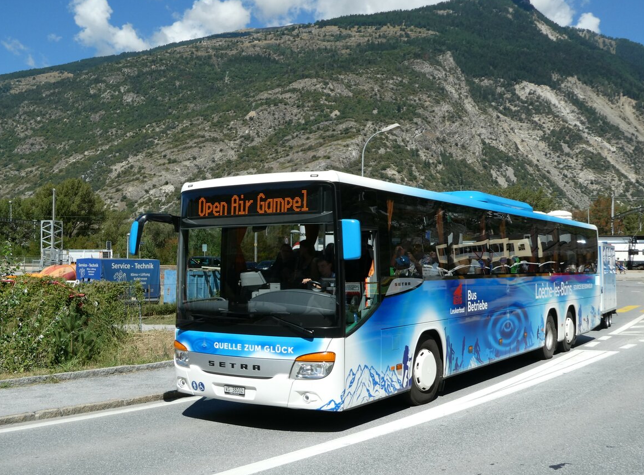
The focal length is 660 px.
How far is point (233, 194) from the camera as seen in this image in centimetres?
755

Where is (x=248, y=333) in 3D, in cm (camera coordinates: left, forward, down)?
(80, 713, 104)

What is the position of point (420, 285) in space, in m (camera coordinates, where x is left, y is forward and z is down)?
(-1.24, 8.39, 0.60)

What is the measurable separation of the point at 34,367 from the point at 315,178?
21.0ft

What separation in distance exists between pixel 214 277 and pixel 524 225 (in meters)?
6.53

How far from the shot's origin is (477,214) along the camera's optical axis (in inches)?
402

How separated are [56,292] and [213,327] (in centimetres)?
491

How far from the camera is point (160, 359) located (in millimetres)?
11896

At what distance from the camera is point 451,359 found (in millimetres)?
9089

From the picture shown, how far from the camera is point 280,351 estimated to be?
6932 mm

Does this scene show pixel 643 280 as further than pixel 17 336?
Yes

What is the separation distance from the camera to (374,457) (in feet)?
20.2

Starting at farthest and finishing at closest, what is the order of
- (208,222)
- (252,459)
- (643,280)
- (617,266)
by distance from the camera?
(617,266) → (643,280) → (208,222) → (252,459)

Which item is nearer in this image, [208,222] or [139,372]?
[208,222]

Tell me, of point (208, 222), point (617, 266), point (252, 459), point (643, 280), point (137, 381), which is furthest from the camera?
point (617, 266)

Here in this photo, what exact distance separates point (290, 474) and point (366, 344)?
6.52 ft

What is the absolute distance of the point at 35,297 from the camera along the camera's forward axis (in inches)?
425

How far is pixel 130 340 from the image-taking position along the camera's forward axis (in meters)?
13.0

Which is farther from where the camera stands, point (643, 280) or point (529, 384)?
point (643, 280)

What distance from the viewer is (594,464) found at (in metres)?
5.97

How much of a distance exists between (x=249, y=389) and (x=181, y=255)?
1.76 m

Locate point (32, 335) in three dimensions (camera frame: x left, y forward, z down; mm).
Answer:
(4678, 10663, 1591)

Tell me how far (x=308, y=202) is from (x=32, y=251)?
77363 mm
